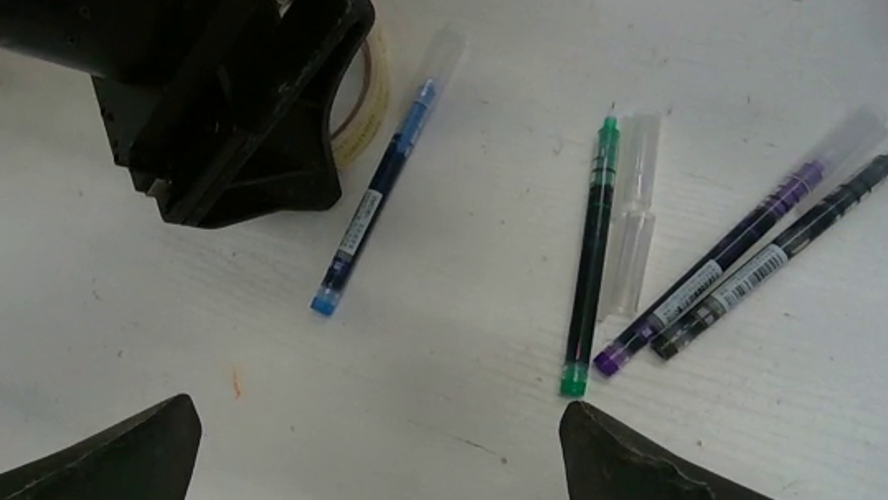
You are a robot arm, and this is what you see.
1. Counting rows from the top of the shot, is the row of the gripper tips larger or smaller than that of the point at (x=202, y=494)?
Smaller
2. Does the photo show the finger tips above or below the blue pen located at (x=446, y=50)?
Below
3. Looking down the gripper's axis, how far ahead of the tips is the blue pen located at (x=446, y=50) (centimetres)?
Roughly 21 cm
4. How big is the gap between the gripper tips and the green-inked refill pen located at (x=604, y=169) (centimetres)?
Roughly 17 cm
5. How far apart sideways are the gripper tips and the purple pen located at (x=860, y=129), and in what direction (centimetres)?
Right by 18 cm
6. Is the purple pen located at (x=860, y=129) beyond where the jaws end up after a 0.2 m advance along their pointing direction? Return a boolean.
False
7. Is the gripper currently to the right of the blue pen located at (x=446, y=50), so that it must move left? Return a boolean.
False
